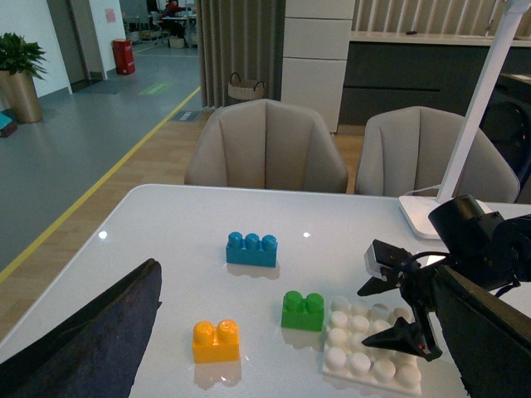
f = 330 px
Question: Were the wrist camera rolled upside down about its lens axis, would the yellow block located at (216, 341) show up to the left or right of the green two-stud brick located at (304, 311)?
Answer: right

Question: Which side of the gripper, from the camera's view, would a correct description put the yellow block located at (216, 341) on, right or left?
Answer: left

